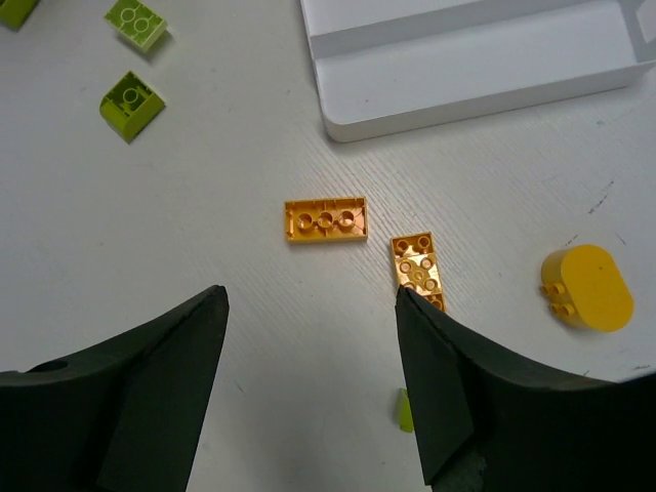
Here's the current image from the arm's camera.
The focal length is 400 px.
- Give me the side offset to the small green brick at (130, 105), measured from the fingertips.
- 0.161 m to the left.
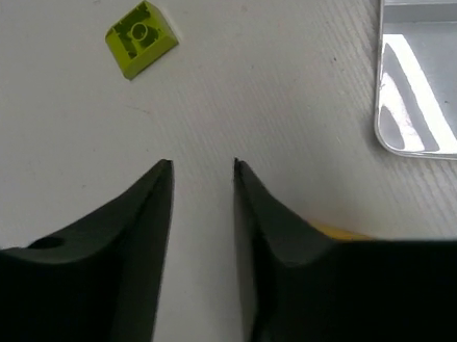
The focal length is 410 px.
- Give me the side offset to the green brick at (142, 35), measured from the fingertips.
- 0.050 m to the left.
